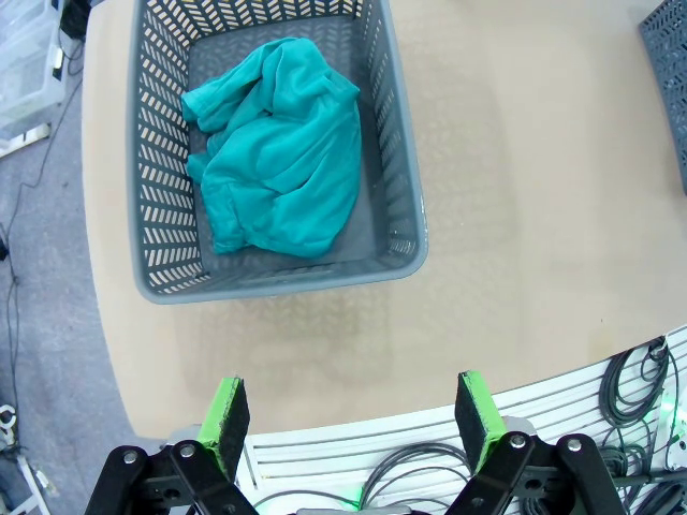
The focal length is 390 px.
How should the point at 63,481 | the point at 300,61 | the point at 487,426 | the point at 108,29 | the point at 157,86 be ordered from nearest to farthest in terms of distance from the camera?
the point at 487,426 < the point at 300,61 < the point at 157,86 < the point at 108,29 < the point at 63,481

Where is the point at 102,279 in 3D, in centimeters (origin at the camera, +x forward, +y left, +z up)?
(39.8, 28.4, -2.5)

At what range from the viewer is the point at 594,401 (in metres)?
0.550

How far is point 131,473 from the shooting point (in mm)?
76

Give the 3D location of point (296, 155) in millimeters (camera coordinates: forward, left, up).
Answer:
(321, 39, 88)

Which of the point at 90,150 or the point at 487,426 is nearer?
the point at 487,426

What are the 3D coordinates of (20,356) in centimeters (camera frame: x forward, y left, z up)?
(128.2, 146.1, -44.5)

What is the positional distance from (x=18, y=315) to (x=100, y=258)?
147.2 cm

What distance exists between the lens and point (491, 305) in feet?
1.313

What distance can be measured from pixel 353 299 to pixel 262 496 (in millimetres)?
407

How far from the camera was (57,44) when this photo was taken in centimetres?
112.5

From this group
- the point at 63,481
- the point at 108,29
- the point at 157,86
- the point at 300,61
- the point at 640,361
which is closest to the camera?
the point at 300,61

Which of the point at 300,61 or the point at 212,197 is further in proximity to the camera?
the point at 212,197

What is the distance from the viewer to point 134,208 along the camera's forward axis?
272mm

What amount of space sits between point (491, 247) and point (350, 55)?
0.854 ft

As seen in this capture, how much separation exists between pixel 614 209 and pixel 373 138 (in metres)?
0.312

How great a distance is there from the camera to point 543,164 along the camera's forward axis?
0.395 meters

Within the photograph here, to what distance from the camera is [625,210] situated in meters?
0.396

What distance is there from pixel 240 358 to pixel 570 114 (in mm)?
481

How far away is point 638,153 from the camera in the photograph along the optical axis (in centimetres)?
39.3

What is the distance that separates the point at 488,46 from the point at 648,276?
14.13 inches

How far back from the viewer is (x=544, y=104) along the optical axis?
392 millimetres

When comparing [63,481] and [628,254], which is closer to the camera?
[628,254]
